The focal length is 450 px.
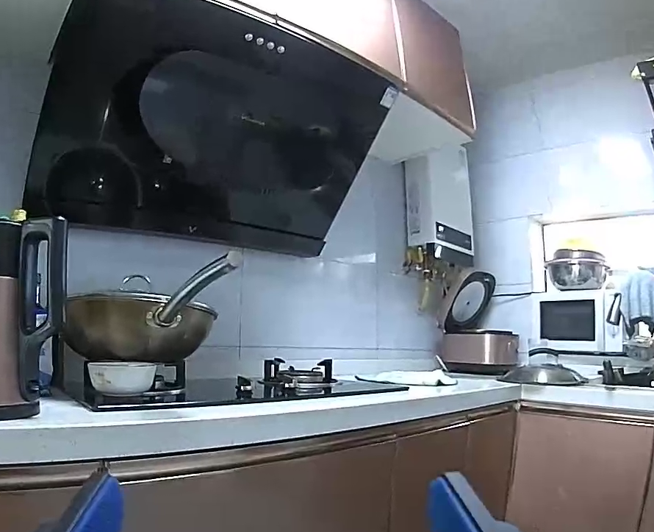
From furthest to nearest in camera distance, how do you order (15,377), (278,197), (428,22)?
(428,22)
(278,197)
(15,377)

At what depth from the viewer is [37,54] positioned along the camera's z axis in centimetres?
91.7

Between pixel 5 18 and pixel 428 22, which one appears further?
pixel 428 22

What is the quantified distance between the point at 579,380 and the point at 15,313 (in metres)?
1.409

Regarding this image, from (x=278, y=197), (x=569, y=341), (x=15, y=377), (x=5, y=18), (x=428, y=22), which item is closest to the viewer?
(x=15, y=377)

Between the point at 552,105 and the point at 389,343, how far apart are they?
53.26 inches

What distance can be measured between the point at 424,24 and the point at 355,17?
40.2cm

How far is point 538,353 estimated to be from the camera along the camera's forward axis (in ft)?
4.440

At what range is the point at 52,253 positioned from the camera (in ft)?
1.613

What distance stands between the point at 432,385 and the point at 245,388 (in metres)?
0.541

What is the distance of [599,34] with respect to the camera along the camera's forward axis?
1.479m

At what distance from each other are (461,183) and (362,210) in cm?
54.7

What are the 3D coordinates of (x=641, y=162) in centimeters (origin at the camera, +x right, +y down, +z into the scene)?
(131.0, -49.7, 152.0)

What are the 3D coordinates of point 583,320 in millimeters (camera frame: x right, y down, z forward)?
(1020, 167, 1581)

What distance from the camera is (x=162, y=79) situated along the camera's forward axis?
83.5 centimetres

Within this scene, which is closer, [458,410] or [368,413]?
[368,413]

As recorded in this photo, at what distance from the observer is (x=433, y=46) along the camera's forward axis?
1458 millimetres

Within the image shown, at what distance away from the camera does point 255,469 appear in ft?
2.016

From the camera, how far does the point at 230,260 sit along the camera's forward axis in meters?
0.568

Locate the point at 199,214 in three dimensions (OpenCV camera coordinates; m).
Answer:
(-0.326, -0.140, 1.142)

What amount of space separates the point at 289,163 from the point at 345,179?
8.84 inches

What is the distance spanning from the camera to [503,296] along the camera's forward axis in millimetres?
1908
